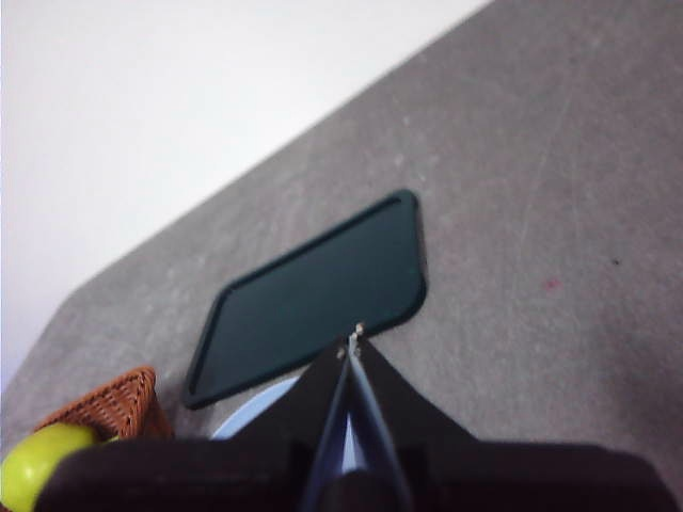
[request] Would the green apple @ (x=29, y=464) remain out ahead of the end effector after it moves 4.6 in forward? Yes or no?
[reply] yes
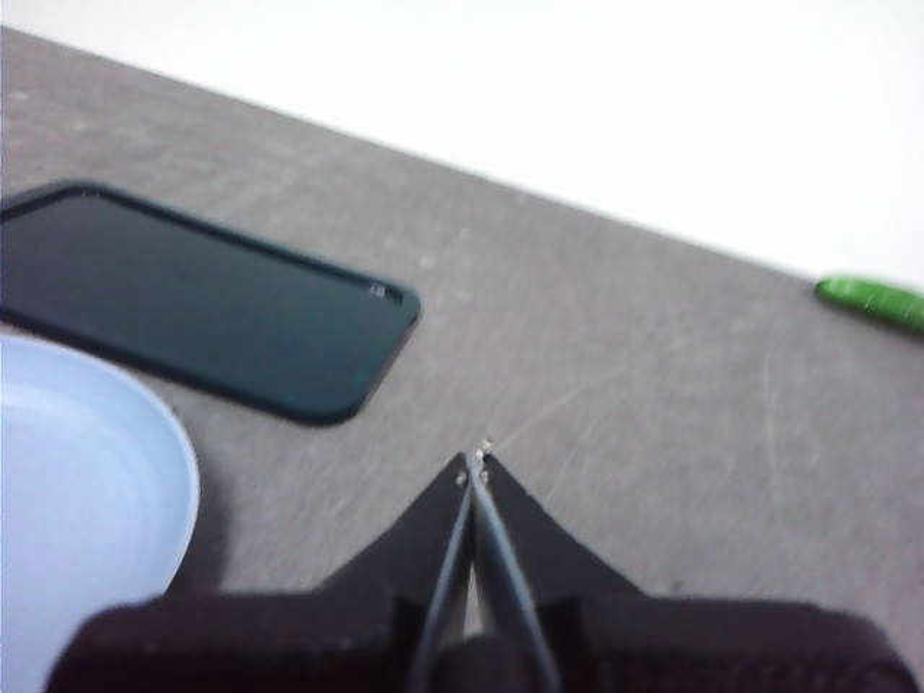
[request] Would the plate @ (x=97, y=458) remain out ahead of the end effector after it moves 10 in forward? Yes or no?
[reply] no
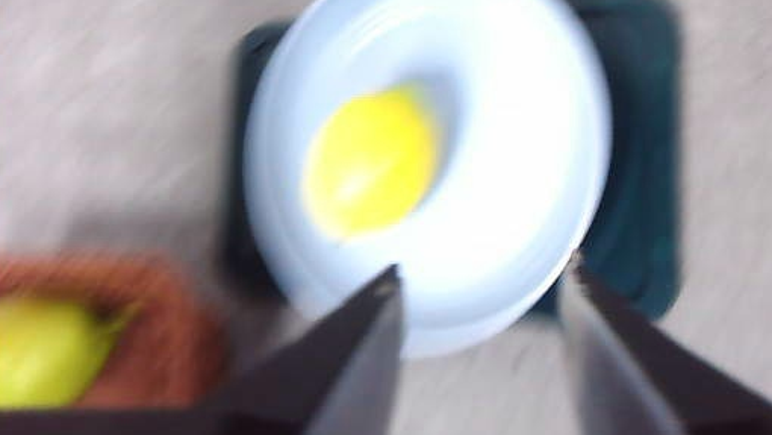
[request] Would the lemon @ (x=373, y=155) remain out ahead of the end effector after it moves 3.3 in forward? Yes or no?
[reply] yes
